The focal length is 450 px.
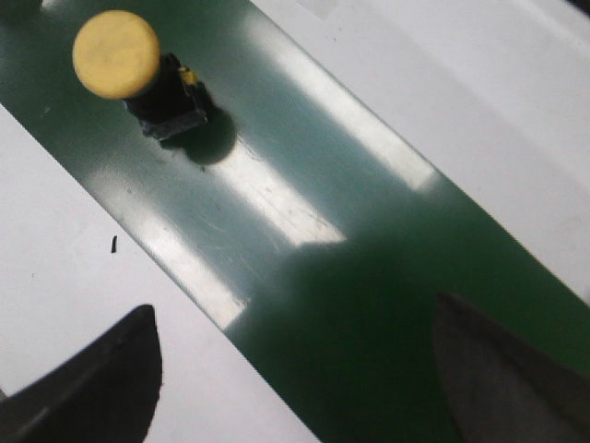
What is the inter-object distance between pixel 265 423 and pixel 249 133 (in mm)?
198

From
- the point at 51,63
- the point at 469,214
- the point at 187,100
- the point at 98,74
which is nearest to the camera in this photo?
the point at 98,74

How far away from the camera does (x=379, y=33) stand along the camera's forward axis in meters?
0.337

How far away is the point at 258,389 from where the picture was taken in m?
0.318

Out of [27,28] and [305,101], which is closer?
[305,101]

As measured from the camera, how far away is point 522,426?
0.075 m

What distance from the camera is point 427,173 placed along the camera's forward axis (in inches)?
9.91

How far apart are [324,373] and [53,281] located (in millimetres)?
218

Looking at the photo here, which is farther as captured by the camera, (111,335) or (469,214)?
(469,214)

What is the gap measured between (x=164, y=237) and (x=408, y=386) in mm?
157

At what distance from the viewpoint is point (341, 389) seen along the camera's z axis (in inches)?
9.61

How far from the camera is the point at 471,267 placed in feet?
0.803

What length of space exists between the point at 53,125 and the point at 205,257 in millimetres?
124

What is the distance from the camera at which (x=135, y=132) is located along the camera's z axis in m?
0.272

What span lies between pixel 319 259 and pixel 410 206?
5.8 centimetres

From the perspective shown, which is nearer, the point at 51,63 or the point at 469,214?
the point at 469,214

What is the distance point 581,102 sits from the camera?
321 millimetres

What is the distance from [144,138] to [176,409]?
7.43 inches

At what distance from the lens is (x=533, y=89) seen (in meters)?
0.324

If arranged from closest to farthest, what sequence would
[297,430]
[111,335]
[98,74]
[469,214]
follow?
[111,335] < [98,74] < [469,214] < [297,430]

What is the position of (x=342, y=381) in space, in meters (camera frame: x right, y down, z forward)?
(0.027, 0.091, 0.244)

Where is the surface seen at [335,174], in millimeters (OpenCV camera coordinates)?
(24, -20, 257)

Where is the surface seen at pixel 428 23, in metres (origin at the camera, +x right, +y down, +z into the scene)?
(0.100, -0.137, 0.336)
